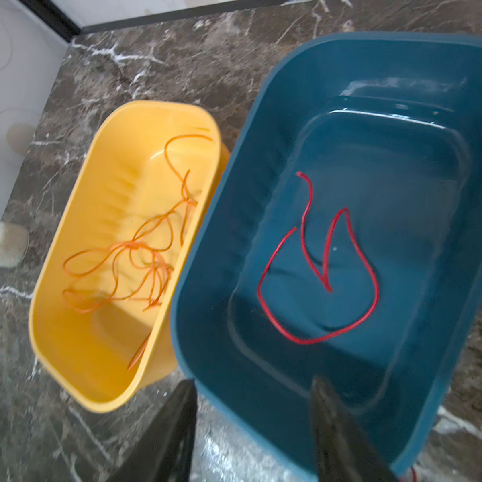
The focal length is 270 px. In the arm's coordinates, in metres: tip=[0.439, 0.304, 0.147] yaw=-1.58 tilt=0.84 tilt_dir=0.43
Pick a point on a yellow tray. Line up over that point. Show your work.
Yellow tray: at (126, 188)
Going straight down, the gripper lands at: (322, 353)
Offset right in the picture ≈ -0.211 m
Offset up in the picture ≈ 0.162 m
Picture right, in the arm's axes = (cos(yaw), sin(yaw)) = (cos(-1.58), sin(-1.58)) = (-0.009, -1.000)
Picture up, in the arm's axes = (-sin(yaw), cos(yaw)) = (1.000, -0.009)
Move = offset right × picture right + offset up × picture up = -0.211 × (-0.009, -1.000) + 0.162 × (1.000, -0.009) = (0.164, 0.210) m
New position = tip + move = (0.439, 0.304) + (0.164, 0.210) = (0.603, 0.514) m
Distance to move = √(0.164² + 0.210²) = 0.266 m
Already lined up (within 0.02 m)? 0.266 ≥ 0.02, so no
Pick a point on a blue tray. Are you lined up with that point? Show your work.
Blue tray: at (410, 119)
Going straight down, the gripper lands at: (322, 353)
Offset right in the picture ≈ 0.081 m
Offset up in the picture ≈ 0.163 m
Picture right, in the arm's axes = (cos(yaw), sin(yaw)) = (cos(-1.58), sin(-1.58)) = (-0.009, -1.000)
Picture up, in the arm's axes = (-sin(yaw), cos(yaw)) = (1.000, -0.009)
Move = offset right × picture right + offset up × picture up = 0.081 × (-0.009, -1.000) + 0.163 × (1.000, -0.009) = (0.162, -0.082) m
New position = tip + move = (0.439, 0.304) + (0.162, -0.082) = (0.601, 0.222) m
Distance to move = √(0.162² + (-0.082)²) = 0.182 m
Lined up (within 0.02 m)? 0.182 ≥ 0.02, so no
